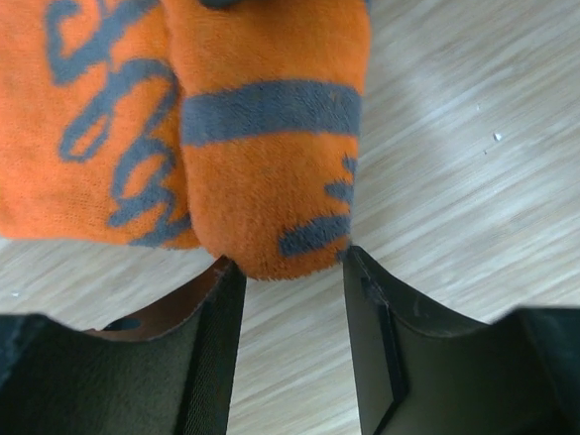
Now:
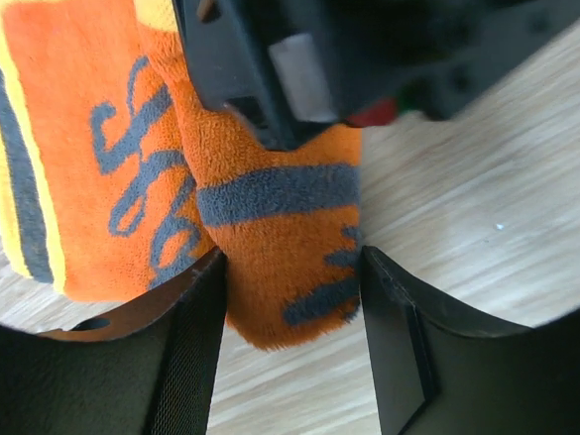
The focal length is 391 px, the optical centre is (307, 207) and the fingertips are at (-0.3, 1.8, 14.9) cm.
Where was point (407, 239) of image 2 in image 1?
[409, 153]
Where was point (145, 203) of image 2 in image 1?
[111, 123]
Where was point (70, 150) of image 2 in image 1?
[16, 51]
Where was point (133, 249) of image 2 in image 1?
[90, 177]
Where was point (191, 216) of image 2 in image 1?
[168, 139]
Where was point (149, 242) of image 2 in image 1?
[112, 169]
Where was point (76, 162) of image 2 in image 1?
[23, 67]
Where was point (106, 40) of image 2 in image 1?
out of view
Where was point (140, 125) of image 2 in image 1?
[113, 28]
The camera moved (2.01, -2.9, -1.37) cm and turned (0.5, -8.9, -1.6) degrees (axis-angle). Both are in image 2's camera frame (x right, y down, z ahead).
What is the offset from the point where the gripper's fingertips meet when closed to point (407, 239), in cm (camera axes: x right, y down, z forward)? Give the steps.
Match in image 1: (409, 153)
Lens distortion: small
Without the rotation = (409, 153) rotated by (-0.5, 8.9, 1.6) degrees = (479, 157)
Parallax in y = 157 - 239 = -82 px
Pixels from centre = 157 - 207 = -50 px
Depth = (focal length * move down - pixels from centre * move ahead) / parallax = (391 * (-2.9) - (-50) * (-1.37)) / (-82) = (-1133.9 - 68.5) / (-82) = -1202.4 / (-82) = 14.7 cm
Right of the camera = (x - centre x) * depth / focal length = (407 - 307) * 14.7 / 391 = 3.8 cm
Down from the camera = (y - centre y) * depth / focal length = (239 - 207) * 14.7 / 391 = 1.2 cm
Offset = (right, down, depth) - fingertips = (3.8, 1.2, 14.7) - (-0.3, 1.8, 14.9) = (4.1, -0.6, -0.2) cm
Between the fingers? maybe
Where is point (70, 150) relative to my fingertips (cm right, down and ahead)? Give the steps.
Match in image 1: (16, 51)
Lens distortion: small
Without the rotation = (16, 51) rotated by (-0.5, 8.9, 1.6) degrees = (106, 63)
Parallax in y = 63 - 150 = -87 px
Pixels from centre = 63 - 207 = -144 px
Depth = (focal length * move down - pixels from centre * move ahead) / parallax = (391 * (-2.9) - (-144) * (-1.37)) / (-87) = (-1133.9 - 197.28) / (-87) = -1331.18 / (-87) = 15.3 cm
Right of the camera = (x - centre x) * depth / focal length = (70 - 307) * 15.3 / 391 = -9.3 cm
Down from the camera = (y - centre y) * depth / focal length = (150 - 207) * 15.3 / 391 = -2.2 cm
Offset = (right, down, depth) - fingertips = (-9.3, -2.2, 15.3) - (-0.3, 1.8, 14.9) = (-9.0, -4.0, 0.4) cm
Between the fingers? no
